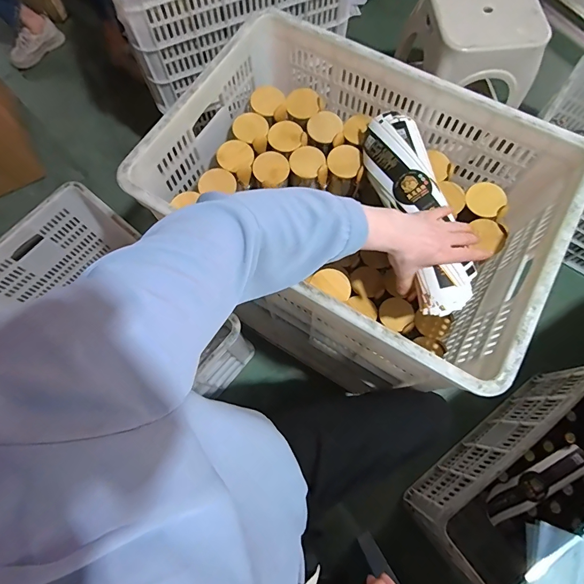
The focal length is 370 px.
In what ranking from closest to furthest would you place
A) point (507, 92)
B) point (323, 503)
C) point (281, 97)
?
point (323, 503)
point (281, 97)
point (507, 92)

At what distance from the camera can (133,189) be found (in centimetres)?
54.8

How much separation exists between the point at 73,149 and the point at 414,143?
125.4 centimetres

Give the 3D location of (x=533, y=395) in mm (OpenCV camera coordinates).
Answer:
(654, 280, 998)

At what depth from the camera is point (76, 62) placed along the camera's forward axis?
4.966 ft

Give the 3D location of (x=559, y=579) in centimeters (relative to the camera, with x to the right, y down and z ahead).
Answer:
(34.4, 37.1, 47.6)

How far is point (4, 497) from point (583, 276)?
1.446 meters

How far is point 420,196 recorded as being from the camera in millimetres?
593

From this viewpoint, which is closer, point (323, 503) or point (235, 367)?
point (323, 503)

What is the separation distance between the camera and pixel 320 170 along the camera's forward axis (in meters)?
0.668

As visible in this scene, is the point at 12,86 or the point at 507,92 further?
the point at 12,86

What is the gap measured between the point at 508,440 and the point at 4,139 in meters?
1.850

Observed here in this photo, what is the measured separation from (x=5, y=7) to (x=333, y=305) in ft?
5.517

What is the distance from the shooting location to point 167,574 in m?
0.201

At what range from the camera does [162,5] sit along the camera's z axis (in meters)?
0.803

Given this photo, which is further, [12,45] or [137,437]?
[12,45]

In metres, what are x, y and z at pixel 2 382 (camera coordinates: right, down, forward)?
(-0.121, 0.038, 0.154)

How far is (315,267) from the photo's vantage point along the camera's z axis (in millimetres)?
436

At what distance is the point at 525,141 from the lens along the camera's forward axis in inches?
22.98

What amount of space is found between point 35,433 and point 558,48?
5.989 feet

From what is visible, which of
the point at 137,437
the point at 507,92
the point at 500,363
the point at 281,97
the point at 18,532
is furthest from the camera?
the point at 507,92

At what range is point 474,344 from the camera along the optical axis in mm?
581

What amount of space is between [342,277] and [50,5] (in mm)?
1767
